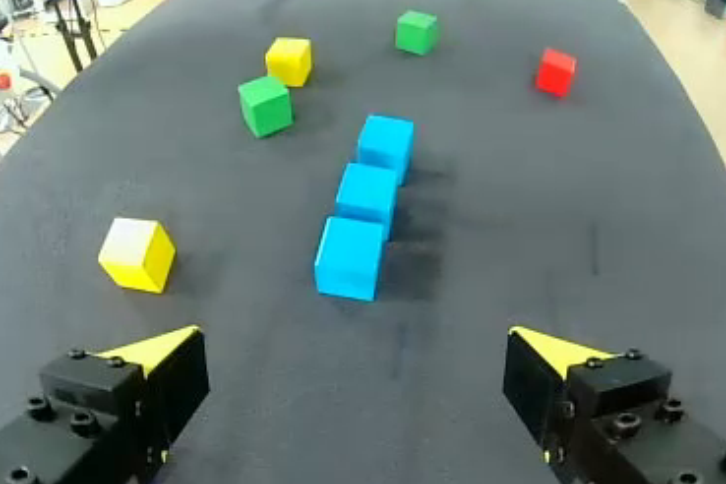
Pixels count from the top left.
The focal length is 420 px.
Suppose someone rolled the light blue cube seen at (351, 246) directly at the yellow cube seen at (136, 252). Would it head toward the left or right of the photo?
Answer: left
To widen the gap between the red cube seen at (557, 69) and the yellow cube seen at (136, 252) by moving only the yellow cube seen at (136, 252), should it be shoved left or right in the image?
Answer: left
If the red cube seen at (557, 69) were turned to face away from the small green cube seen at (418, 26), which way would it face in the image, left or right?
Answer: right
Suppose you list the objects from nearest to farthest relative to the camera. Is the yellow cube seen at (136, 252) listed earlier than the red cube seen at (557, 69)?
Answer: yes
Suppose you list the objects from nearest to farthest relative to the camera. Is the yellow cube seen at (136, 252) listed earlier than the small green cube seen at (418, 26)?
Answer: yes
